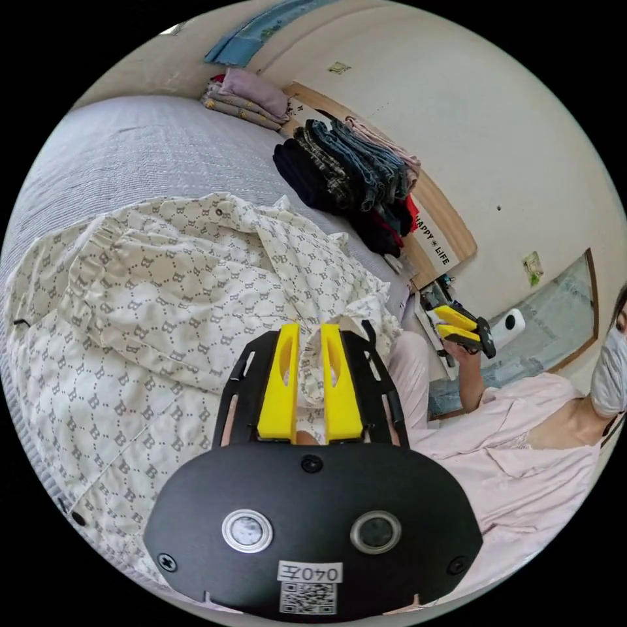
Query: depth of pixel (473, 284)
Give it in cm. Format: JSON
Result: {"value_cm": 100.4}
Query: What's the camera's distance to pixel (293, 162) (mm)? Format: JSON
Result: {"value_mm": 557}
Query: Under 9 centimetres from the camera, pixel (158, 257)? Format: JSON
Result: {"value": false}
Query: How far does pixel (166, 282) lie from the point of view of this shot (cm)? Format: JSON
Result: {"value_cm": 16.5}
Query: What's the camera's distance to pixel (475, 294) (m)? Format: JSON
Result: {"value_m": 1.024}
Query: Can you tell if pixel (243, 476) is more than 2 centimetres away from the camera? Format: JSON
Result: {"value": true}
